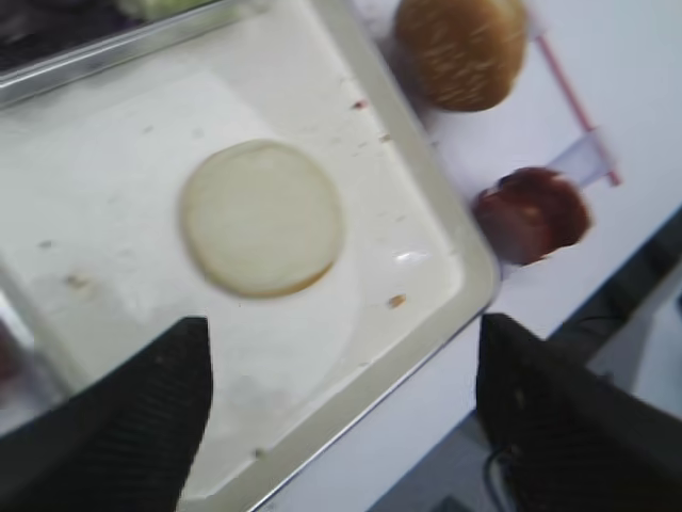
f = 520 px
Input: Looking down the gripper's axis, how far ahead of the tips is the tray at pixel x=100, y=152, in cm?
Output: 16.6
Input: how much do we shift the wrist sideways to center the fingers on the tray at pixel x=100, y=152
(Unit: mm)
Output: left: 124
